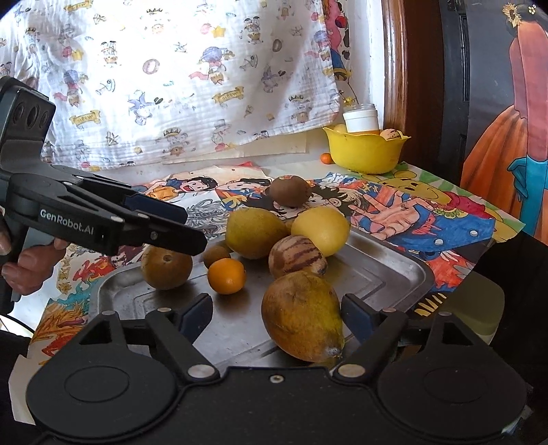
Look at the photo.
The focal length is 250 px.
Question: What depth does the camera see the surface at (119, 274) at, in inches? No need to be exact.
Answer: Maybe 9 inches.

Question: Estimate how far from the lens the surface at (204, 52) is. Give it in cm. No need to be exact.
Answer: Maybe 40 centimeters.

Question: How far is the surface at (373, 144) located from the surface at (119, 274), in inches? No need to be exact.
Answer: 20 inches or so.

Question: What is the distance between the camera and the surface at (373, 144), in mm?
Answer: That's 496 millimeters.

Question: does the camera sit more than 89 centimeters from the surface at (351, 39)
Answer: no

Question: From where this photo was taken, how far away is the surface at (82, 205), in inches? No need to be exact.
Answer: Roughly 4 inches from the viewpoint.

